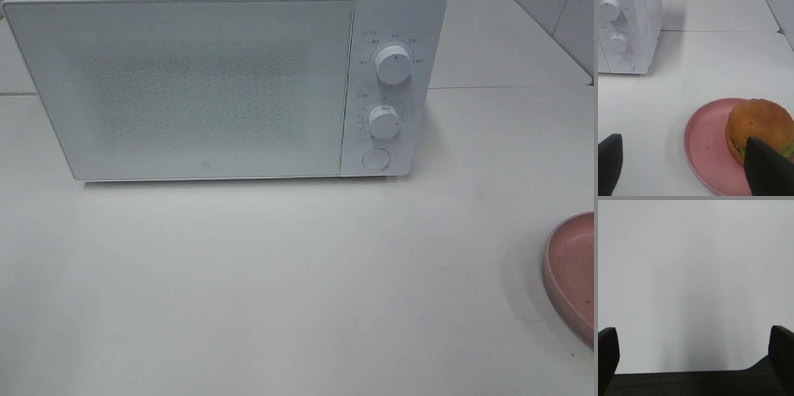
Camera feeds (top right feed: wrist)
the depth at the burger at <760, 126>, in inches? 12.7 inches
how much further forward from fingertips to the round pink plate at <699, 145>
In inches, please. 9.6 inches
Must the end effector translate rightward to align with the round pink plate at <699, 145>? Yes
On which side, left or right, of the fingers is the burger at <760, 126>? Right
